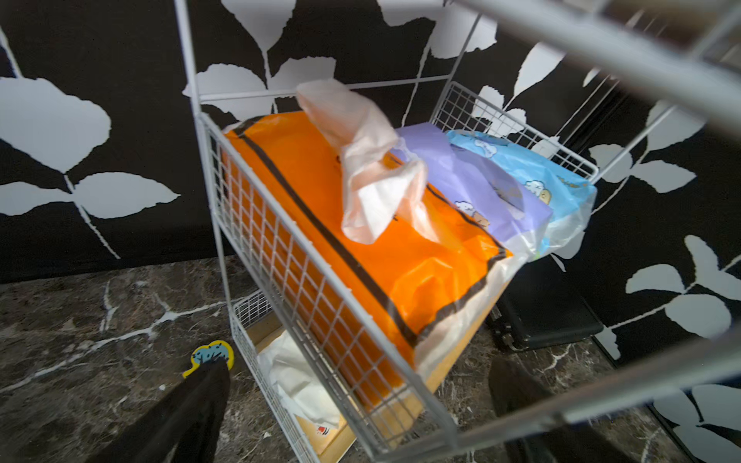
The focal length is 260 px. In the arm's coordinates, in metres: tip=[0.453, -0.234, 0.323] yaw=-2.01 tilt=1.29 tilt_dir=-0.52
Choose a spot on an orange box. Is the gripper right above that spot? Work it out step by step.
Orange box: pixel (361, 261)
Spot straight below the gripper: below the picture
Gap right in the picture: about -0.005 m
Gap up in the picture: about 0.036 m
Picture right, in the arm's axes = (cos(yaw), sin(yaw)) = (cos(-2.01), sin(-2.01)) = (-0.425, -0.905)
Picture up, in the arm's axes = (-sin(yaw), cos(yaw)) = (0.905, -0.425)
Move = gap right * picture right + gap up * picture up = -0.005 * (-0.425, -0.905) + 0.036 * (0.905, -0.425) = (0.035, -0.011) m
Target = tip + move = (0.453, -0.234) + (0.035, -0.011) = (0.488, -0.245) m
Distance to move = sqrt(0.035^2 + (-0.011)^2) = 0.037 m
Lined up (within 0.02 m)? 0.037 >= 0.02, so no
